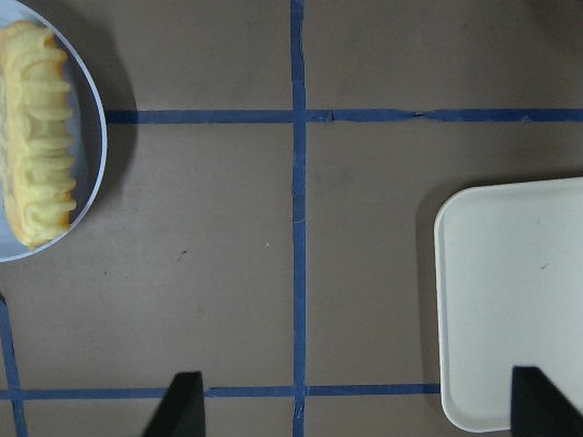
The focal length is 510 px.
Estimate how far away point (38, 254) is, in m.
0.406
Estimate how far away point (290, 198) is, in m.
0.400
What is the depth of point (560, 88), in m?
0.386
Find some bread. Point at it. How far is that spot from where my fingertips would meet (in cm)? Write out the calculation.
Where the fingertips would meet: pixel (353, 379), depth ≈ 16.0 cm
Bread: pixel (27, 88), depth ≈ 31.7 cm
Ahead = object depth - fingertip depth = 31.7 - 16.0 = 15.7 cm
Right of the fingertips ≈ -19.3 cm
Down from the fingertips ≈ -12.6 cm
Straight-line distance = √(ahead² + right² + down²) = √(15.7² + (-19.3)² + (-12.6)²) = 27.9 cm
